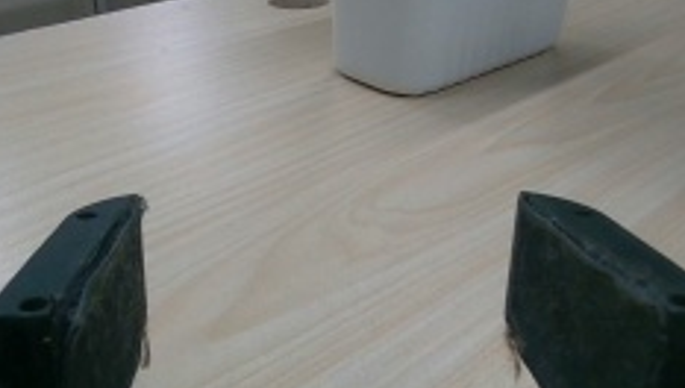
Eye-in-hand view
Which is closer: pixel 19,180, pixel 651,286?
pixel 651,286

Which is closer: pixel 651,39, pixel 374,183?
pixel 374,183

Which is closer: pixel 48,48, pixel 348,180?
pixel 348,180

Guess how far pixel 424,60 is from the lens. No need to be exact.
around 33 centimetres

